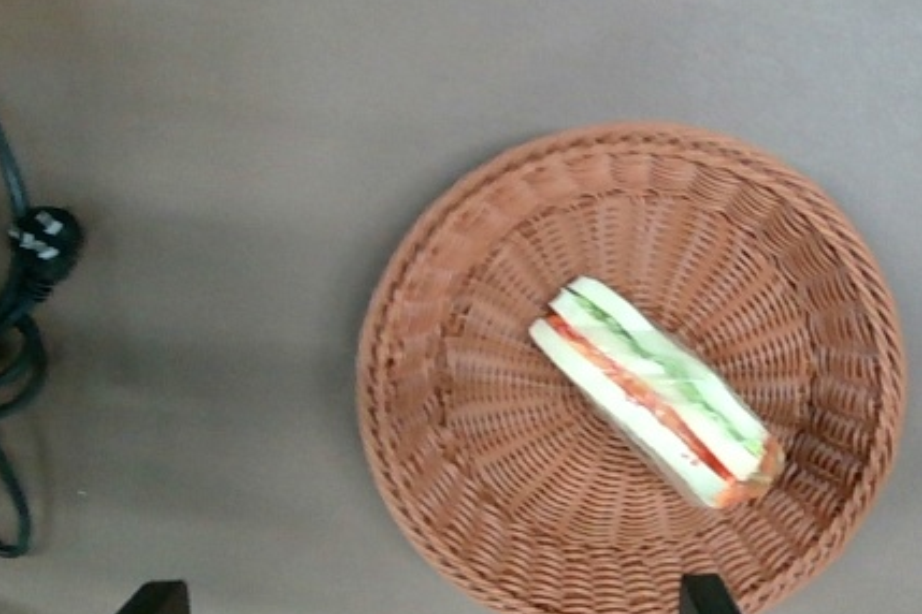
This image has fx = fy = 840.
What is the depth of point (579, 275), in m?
0.475
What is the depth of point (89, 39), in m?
0.464
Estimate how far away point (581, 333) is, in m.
0.448
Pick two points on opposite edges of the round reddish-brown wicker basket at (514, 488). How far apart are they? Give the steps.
Physical size: about 29.4 cm
Edge pixels: (371, 460), (891, 300)
Apparent size = sqrt((891 - 371)^2 + (460 - 300)^2) = 544 px
